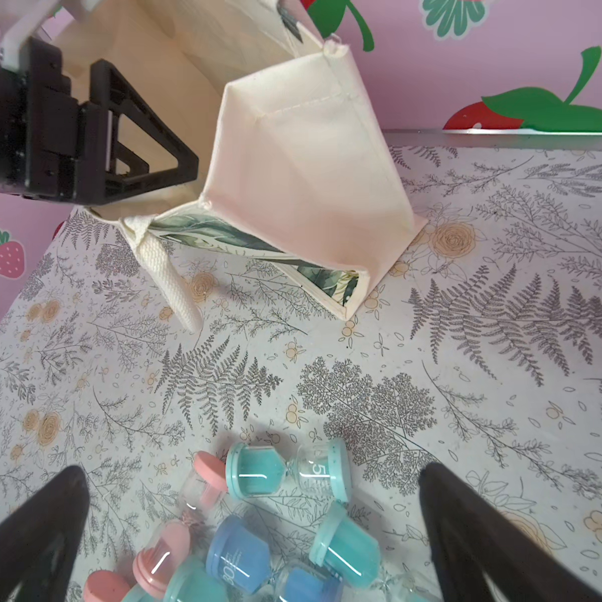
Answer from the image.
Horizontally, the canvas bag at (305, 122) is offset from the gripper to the right.
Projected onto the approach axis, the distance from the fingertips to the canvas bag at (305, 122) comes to 6.2in.
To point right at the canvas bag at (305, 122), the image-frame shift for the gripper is up.
